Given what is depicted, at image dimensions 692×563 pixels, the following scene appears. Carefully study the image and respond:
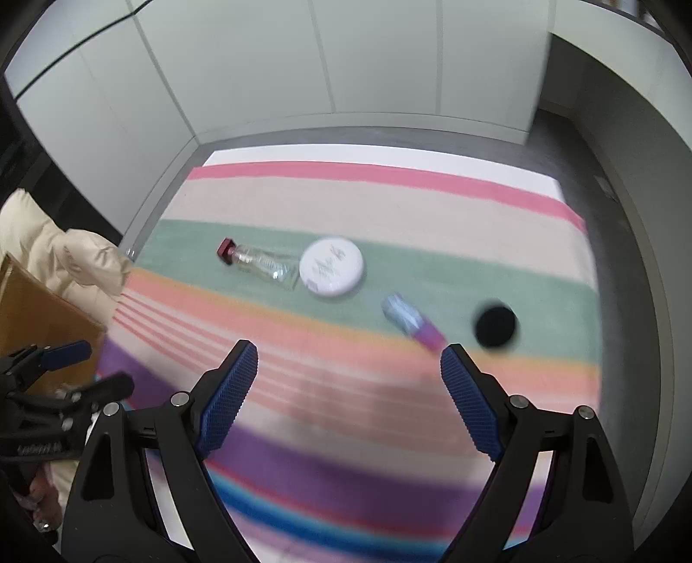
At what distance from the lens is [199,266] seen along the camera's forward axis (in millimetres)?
295

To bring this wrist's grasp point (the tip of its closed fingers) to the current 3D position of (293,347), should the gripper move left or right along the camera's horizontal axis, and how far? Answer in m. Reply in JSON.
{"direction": "left", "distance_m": 0.048}

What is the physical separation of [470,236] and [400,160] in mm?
149

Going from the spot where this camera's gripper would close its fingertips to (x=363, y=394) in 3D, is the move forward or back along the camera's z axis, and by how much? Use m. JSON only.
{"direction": "forward", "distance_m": 0.073}

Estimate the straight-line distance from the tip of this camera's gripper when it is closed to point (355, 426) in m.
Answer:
0.10

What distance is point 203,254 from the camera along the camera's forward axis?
0.30 metres

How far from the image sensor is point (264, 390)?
0.21 m

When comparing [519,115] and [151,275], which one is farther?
[519,115]

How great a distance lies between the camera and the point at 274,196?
0.33 m

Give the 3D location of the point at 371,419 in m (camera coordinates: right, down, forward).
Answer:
(0.020, 0.116, 0.191)

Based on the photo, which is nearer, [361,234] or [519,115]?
[361,234]

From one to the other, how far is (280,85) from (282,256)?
115.4cm

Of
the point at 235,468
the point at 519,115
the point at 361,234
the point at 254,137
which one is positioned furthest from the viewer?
the point at 254,137

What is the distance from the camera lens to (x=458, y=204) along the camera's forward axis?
0.28m

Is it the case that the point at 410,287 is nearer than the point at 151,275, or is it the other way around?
the point at 410,287

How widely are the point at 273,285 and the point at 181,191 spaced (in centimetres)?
29.2

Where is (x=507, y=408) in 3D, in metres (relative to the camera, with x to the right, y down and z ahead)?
(0.051, 0.042, 0.066)

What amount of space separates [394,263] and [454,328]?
8.4cm

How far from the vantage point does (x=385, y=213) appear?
0.944 ft

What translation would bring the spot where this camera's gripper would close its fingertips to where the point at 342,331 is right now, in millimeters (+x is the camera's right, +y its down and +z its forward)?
(-5, 14, 102)

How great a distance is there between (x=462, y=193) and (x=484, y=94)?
39.86 inches

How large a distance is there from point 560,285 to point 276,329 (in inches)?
11.63

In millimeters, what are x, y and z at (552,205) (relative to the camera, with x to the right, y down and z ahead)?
(267, -91, 262)

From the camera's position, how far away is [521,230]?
0.825ft

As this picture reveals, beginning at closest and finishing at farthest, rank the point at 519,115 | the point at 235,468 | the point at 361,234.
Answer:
the point at 235,468 < the point at 361,234 < the point at 519,115

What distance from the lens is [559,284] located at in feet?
0.70

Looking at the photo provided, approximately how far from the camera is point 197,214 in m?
0.35
